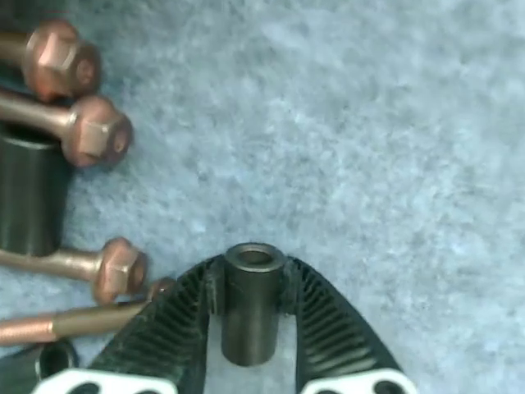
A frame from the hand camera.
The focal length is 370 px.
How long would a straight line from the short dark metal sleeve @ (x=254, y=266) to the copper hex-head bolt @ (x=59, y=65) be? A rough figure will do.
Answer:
about 7 cm
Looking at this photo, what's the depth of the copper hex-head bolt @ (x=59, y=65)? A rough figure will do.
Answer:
about 9 cm
